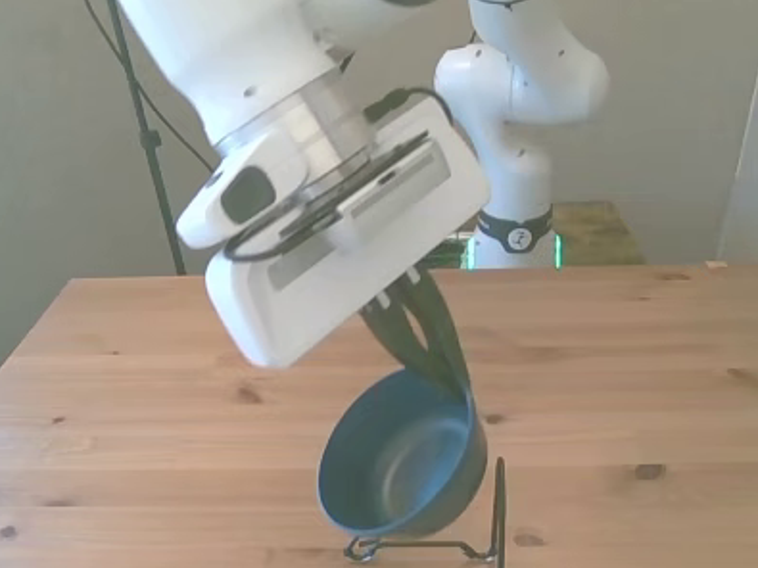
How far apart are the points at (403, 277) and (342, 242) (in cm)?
5.1
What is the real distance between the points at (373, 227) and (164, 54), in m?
0.15
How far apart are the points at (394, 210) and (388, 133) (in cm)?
4.8
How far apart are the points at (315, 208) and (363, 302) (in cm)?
6.6
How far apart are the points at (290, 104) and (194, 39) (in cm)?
5.8
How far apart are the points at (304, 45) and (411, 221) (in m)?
0.12
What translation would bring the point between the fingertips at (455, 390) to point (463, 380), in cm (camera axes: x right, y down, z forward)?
0.4, -0.7, -1.0
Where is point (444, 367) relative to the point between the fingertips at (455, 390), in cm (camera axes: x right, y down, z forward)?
-0.9, -1.7, -1.8
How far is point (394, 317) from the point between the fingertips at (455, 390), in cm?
7.4
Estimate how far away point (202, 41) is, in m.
0.39
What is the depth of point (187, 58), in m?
0.40
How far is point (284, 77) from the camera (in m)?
0.41
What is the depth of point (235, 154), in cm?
42.1
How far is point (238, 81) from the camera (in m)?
0.40
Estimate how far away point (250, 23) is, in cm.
39.4
